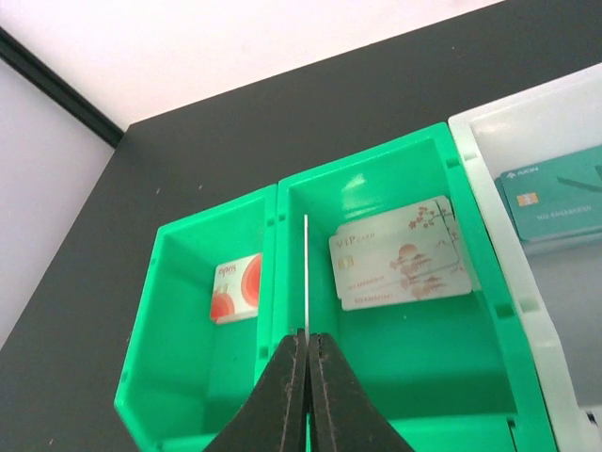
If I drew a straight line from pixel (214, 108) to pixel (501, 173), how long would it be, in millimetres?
Estimated: 430 millimetres.

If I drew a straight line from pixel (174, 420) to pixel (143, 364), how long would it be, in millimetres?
Estimated: 48 millimetres.

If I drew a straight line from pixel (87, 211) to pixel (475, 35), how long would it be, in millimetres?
Estimated: 590 millimetres.

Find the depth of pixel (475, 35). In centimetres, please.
It's roughly 37.1 centimetres from the lens.

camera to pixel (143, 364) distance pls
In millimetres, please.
254 millimetres, roughly.

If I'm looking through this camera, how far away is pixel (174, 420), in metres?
Somewhere near 0.263 metres.

